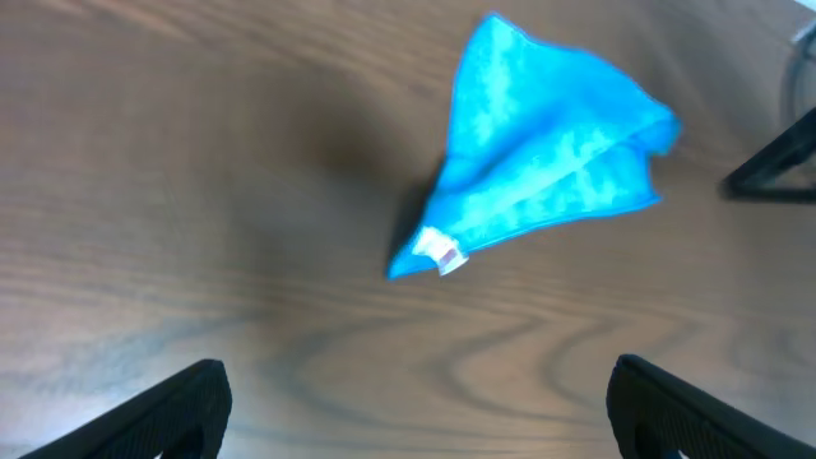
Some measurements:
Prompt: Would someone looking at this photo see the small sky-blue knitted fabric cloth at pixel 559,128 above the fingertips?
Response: Yes.

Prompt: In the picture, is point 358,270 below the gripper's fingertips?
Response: No.

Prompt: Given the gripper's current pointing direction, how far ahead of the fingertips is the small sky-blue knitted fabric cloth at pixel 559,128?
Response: Around 10.4 inches to go.

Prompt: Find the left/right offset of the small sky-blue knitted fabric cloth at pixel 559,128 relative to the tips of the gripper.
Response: 4.7 inches right, roughly.

